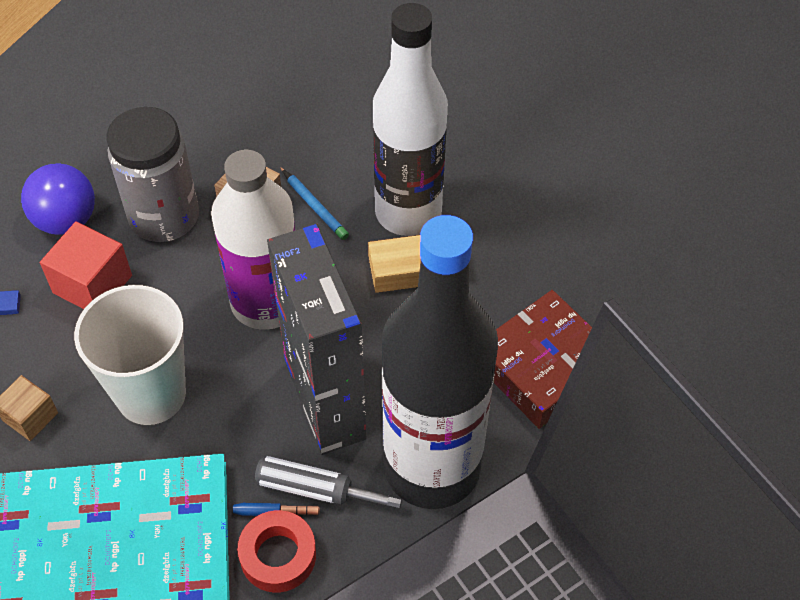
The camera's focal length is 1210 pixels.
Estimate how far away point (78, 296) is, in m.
1.004
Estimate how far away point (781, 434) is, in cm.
96.0
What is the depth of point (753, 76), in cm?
117.2
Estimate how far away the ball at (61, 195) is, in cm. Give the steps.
Physical span: about 5.8 cm
Edges: (26, 213), (89, 182)
Span in the image = sqrt((89 - 26)^2 + (213 - 182)^2) = 70 px
Depth = focal length * physical span / span in the image = 1210 * 5.8 / 70 = 100.3 cm
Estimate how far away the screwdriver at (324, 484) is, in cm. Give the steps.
Physical span: about 11.3 cm
Edges: (256, 468), (401, 503)
Span in the image = sqrt((401 - 256)^2 + (503 - 468)^2) = 149 px
Depth = focal length * physical span / span in the image = 1210 * 11.3 / 149 = 91.8 cm
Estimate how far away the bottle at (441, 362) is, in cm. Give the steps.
Physical span: about 7.3 cm
Edges: (382, 362), (495, 362)
Span in the image = 495 - 382 = 113 px
Depth = focal length * physical span / span in the image = 1210 * 7.3 / 113 = 78.2 cm
